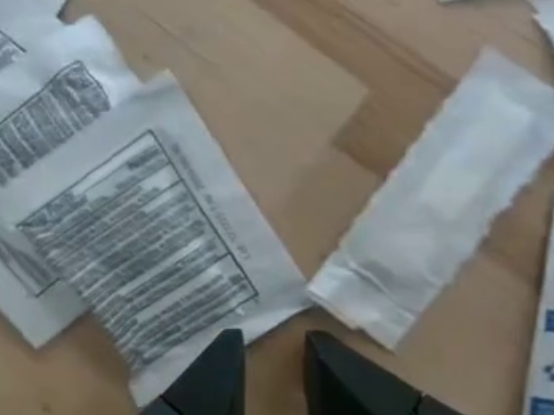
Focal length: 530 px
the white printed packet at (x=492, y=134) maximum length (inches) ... 2.4
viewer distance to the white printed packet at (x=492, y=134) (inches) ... 4.0
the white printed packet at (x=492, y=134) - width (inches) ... 0.8
